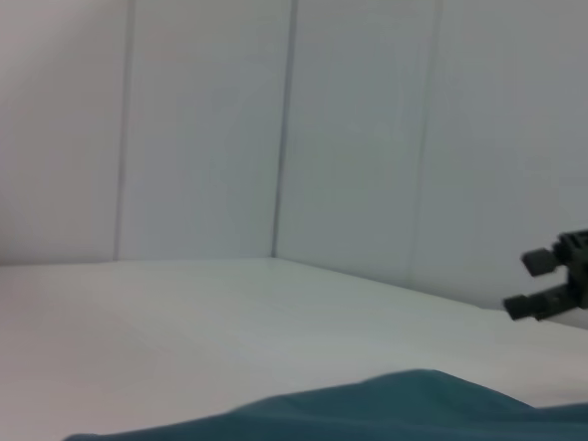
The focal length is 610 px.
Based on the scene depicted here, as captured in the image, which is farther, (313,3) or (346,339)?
(313,3)

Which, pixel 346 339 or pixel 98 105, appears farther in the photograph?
pixel 98 105

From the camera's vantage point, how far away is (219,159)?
51.94 inches

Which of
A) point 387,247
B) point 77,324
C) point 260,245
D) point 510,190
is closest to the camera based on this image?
point 77,324

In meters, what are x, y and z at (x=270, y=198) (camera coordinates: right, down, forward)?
(-0.054, -0.051, 1.407)

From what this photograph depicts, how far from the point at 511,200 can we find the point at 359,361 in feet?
1.642

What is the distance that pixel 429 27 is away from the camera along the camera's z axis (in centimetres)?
113.1

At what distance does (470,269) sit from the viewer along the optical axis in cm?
104.6

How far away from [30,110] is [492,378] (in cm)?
88.4

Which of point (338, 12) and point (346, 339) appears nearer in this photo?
point (346, 339)

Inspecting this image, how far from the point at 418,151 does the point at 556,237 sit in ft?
1.007

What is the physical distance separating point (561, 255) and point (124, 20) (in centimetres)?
97.9

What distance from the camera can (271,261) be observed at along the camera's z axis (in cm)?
134.6

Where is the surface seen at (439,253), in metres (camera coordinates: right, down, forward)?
(0.262, 0.060, 1.097)

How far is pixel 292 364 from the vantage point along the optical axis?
59.6 cm

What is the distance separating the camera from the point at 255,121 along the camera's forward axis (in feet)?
4.491

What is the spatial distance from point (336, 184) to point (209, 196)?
274 millimetres

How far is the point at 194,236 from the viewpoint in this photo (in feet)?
4.242

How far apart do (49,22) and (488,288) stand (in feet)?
2.929

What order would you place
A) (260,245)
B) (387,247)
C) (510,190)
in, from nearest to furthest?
(510,190) < (387,247) < (260,245)

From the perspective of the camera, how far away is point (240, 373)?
55.6 cm

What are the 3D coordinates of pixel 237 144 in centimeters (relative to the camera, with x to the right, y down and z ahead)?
(-12.5, -16.8, 134.3)

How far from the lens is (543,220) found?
37.45 inches
